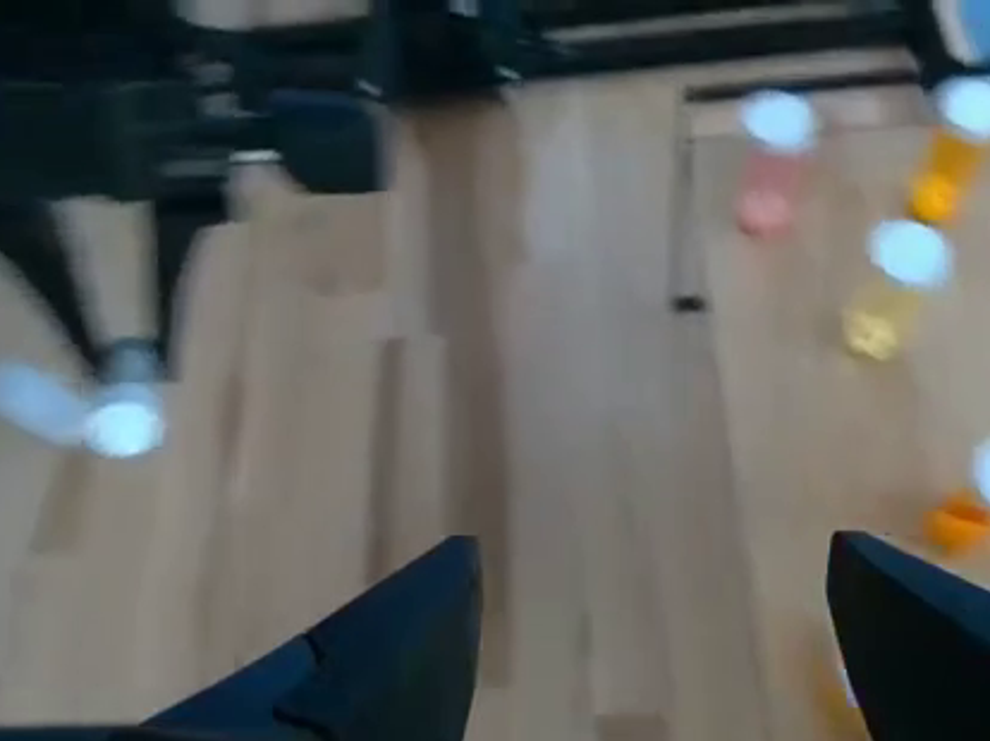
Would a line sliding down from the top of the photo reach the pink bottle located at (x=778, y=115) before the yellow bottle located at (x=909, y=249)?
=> Yes.
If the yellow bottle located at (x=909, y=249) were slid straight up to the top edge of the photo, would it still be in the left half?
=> No.
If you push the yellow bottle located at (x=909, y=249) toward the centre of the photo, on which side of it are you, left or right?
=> Right.
